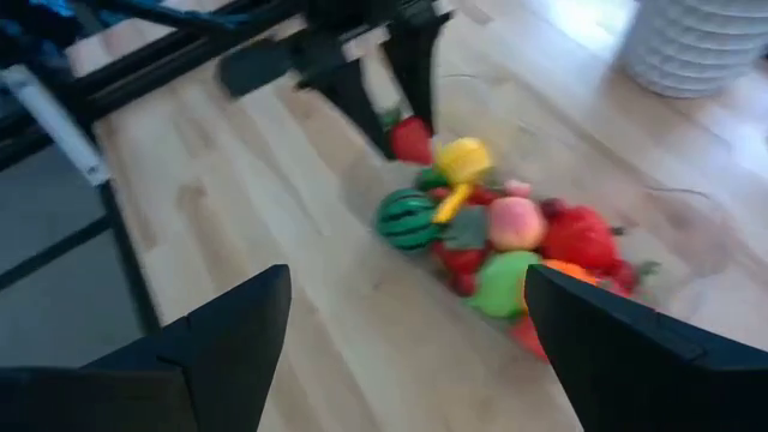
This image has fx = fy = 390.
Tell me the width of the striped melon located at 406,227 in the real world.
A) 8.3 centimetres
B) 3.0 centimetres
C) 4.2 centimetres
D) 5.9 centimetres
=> D) 5.9 centimetres
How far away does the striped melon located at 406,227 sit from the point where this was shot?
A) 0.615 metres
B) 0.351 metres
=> B) 0.351 metres
